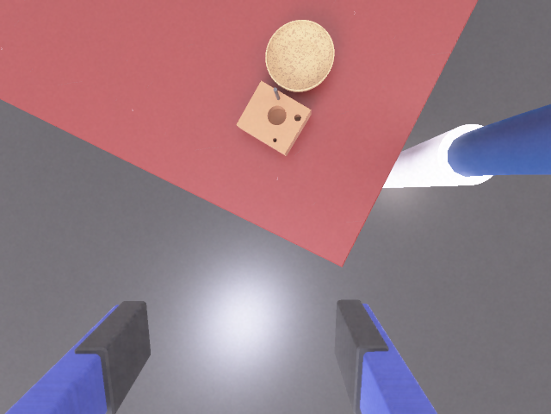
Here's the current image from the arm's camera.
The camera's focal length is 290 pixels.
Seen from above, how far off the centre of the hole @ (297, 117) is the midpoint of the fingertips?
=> 160mm
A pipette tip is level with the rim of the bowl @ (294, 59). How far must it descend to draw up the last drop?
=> 23mm
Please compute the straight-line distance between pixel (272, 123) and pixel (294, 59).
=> 110mm
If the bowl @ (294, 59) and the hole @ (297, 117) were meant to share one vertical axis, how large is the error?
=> 94mm
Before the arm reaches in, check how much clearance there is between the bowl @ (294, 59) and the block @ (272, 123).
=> 8mm
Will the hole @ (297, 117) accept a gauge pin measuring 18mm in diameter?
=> no
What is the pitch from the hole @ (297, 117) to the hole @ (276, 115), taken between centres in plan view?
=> 33mm
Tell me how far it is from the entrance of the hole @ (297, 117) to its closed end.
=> 16mm
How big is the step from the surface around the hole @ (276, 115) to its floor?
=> 17mm
